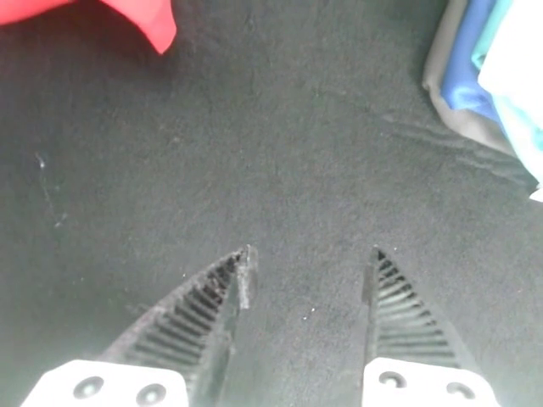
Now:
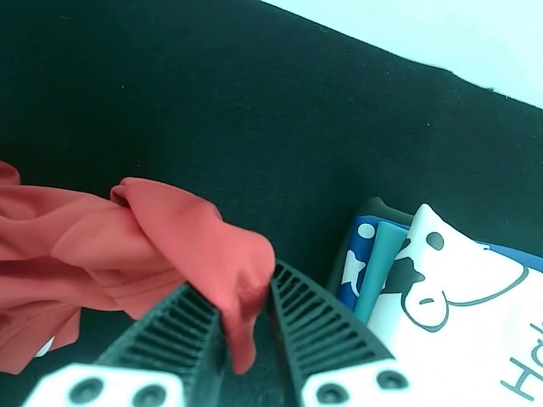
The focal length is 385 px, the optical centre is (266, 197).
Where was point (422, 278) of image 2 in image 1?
out of view
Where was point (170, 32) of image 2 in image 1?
out of view
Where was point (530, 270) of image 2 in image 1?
out of view
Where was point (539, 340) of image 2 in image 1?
out of view
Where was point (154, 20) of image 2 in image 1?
out of view
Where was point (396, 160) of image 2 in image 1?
out of view
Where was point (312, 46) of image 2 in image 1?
out of view
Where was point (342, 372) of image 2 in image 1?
on the gripper
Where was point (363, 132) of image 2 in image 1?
out of view
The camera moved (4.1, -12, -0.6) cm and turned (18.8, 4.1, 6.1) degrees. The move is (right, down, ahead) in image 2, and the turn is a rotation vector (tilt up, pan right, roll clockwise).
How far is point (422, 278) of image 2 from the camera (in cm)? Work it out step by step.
In image 1: out of view, so can't triangulate
Depth ≈ 20.4 cm
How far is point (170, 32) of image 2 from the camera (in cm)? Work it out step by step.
In image 1: out of view, so can't triangulate
Depth ≈ 30.4 cm
